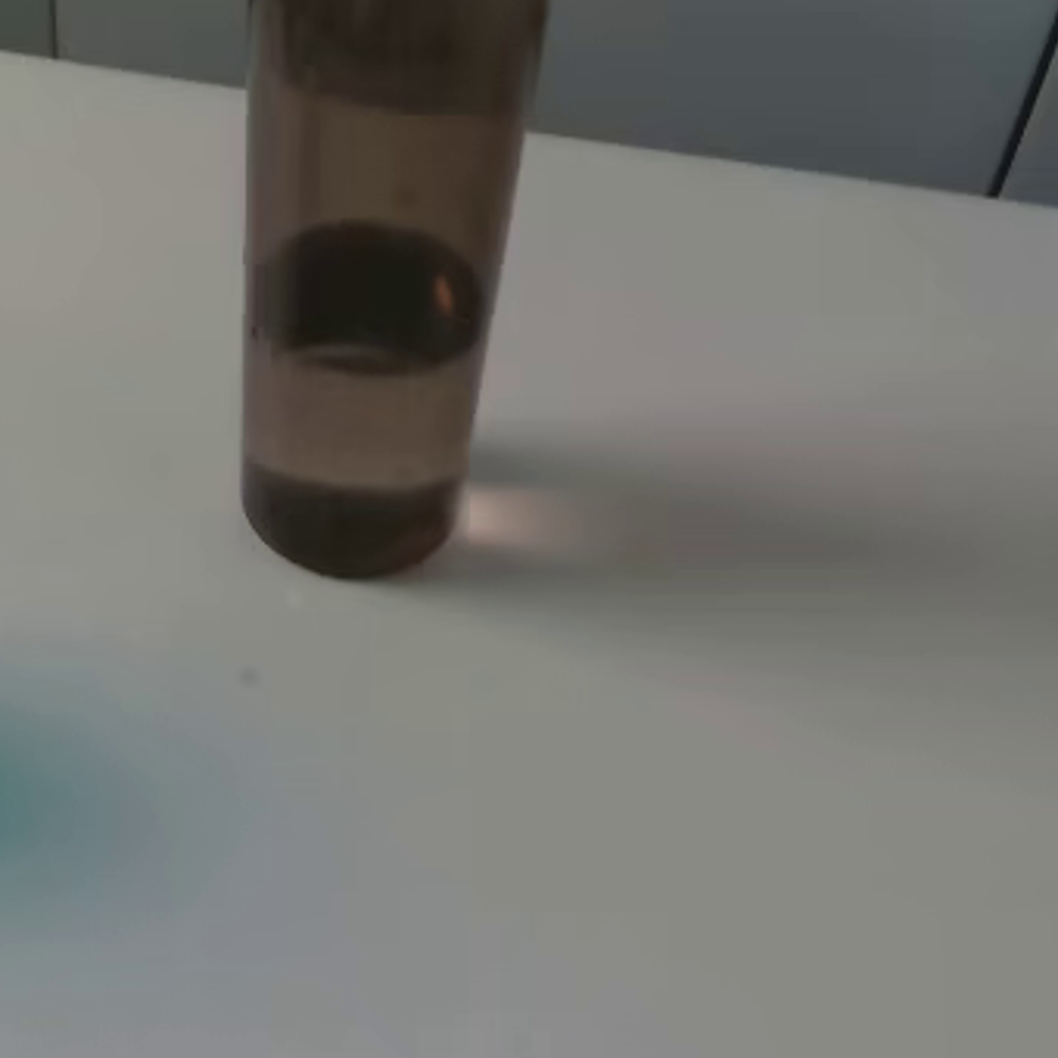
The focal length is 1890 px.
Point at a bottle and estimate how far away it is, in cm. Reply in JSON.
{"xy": [399, 26], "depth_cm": 38.7}
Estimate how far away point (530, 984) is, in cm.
43.2
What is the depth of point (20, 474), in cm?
52.8
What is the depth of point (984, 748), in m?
0.486
